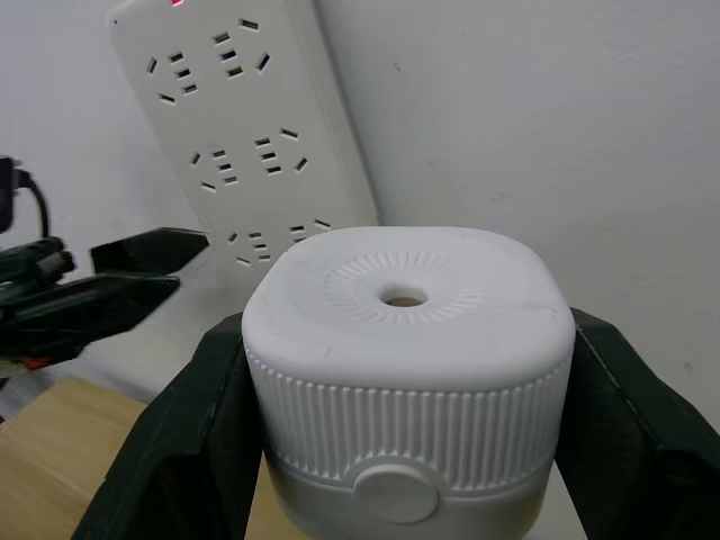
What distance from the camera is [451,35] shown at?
0.17 meters

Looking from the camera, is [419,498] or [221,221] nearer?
[419,498]

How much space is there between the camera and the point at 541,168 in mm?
179

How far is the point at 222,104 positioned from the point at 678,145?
0.18 m

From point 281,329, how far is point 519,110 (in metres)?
0.15

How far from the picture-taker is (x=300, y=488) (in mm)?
73

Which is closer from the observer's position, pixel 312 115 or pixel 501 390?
pixel 501 390

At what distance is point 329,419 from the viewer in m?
0.06

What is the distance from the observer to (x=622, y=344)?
7.1 centimetres

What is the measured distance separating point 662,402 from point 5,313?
0.810 feet

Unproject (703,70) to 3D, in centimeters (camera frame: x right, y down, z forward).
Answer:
(11.1, -6.6, 13.9)

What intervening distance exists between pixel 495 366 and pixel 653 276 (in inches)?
6.20

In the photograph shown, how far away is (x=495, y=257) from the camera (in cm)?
9.3

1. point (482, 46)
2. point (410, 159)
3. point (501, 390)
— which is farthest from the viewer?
point (410, 159)

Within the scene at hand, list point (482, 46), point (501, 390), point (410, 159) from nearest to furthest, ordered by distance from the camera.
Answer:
point (501, 390) → point (482, 46) → point (410, 159)

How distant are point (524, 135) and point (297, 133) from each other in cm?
9.4

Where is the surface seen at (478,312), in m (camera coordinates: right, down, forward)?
(0.019, 0.007, 0.072)

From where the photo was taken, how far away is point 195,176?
0.21 meters

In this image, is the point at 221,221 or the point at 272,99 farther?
the point at 221,221

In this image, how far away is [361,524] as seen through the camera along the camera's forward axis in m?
0.07

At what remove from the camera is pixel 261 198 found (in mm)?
210

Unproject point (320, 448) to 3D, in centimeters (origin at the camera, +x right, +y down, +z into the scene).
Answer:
(-0.6, 2.7, 6.7)

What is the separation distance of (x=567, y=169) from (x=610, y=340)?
0.12 m
